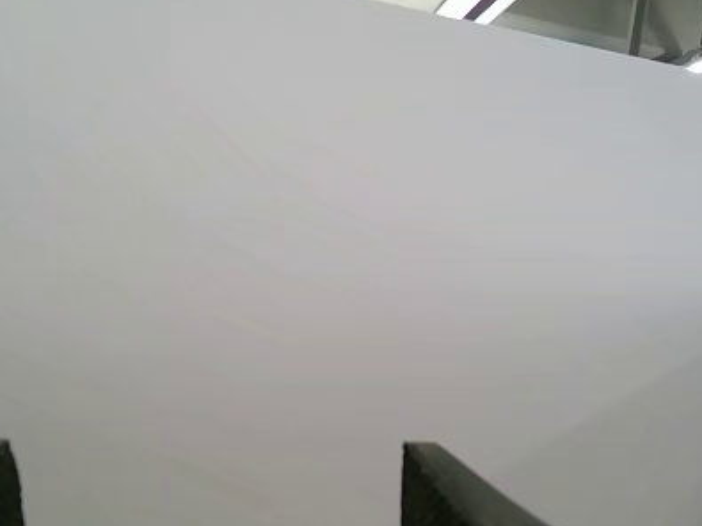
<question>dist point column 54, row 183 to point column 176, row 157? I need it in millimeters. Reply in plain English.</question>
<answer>Straight-line distance, point column 54, row 183 to point column 176, row 157: 80 millimeters.</answer>
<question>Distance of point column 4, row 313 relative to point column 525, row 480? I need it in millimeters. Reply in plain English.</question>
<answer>Point column 525, row 480 and point column 4, row 313 sit about 367 millimeters from each other.</answer>
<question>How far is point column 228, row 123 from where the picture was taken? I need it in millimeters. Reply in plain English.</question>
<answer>The estimated depth of point column 228, row 123 from the camera is 450 millimeters.</answer>
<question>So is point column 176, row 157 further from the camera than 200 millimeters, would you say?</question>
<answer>yes</answer>
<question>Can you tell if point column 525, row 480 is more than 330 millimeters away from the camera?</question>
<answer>yes</answer>
